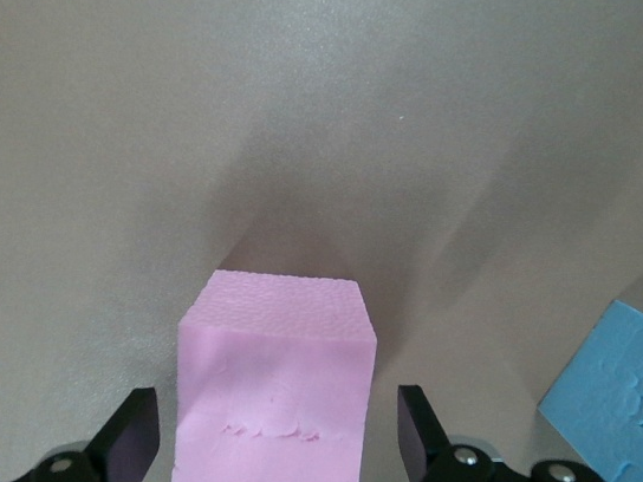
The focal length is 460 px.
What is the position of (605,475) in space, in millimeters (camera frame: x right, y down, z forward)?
(100, 83, 164)

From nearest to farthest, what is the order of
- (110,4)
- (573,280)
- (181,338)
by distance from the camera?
(181,338), (110,4), (573,280)

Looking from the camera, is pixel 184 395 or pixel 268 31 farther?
pixel 268 31

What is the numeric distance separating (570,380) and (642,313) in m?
0.043

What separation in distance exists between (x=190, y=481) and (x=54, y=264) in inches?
4.22

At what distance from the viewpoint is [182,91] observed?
6.97 inches

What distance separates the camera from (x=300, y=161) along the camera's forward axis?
184mm

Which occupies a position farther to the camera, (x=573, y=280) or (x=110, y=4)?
(x=573, y=280)

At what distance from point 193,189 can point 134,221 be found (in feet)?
0.093

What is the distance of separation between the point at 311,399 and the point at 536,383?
0.120 metres

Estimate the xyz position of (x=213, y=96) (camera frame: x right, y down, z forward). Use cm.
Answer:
(-4.3, -5.7, 17.8)

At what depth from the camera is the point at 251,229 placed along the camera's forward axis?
18.9cm

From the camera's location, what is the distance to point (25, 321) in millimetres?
194

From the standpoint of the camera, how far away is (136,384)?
0.662ft

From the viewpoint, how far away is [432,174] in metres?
0.187

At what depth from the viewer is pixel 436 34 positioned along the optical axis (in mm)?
176

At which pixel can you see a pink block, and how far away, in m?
(275, 401), 0.140 m

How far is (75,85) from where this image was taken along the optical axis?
175 mm
